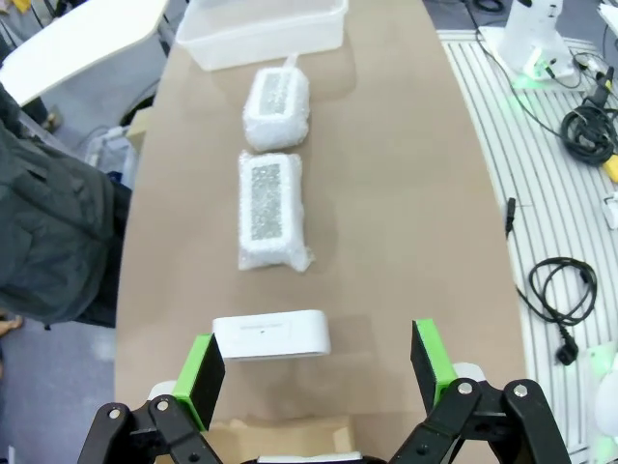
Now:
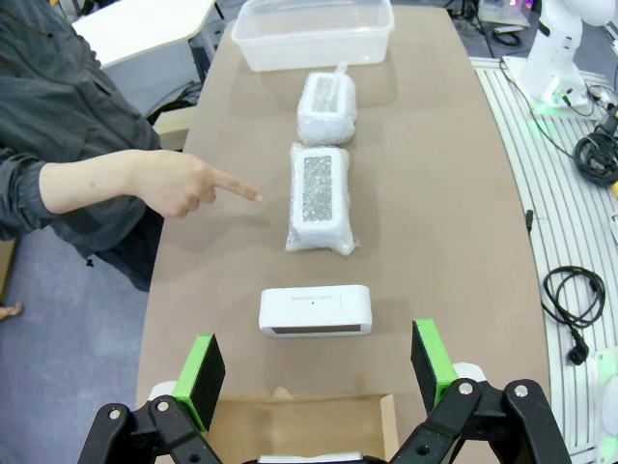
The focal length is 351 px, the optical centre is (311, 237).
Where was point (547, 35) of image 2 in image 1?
[528, 4]
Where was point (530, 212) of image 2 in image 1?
[512, 200]
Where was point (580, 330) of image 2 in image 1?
[570, 327]
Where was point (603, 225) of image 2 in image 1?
[595, 209]
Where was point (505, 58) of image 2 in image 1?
[481, 29]
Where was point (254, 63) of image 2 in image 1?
[204, 63]
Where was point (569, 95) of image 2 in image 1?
[553, 66]
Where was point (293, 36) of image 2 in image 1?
[238, 31]
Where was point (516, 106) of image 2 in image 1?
[494, 81]
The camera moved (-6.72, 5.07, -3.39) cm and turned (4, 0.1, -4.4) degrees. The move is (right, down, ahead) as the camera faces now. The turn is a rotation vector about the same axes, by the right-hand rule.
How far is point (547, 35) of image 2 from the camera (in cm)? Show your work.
Match in image 1: (528, 4)
Lens distortion: too large to triangulate
Depth by eye ≈ 58.8 cm
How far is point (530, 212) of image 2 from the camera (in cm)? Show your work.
Match in image 1: (512, 200)
Lens distortion: too large to triangulate
Depth by eye ≈ 60.8 cm
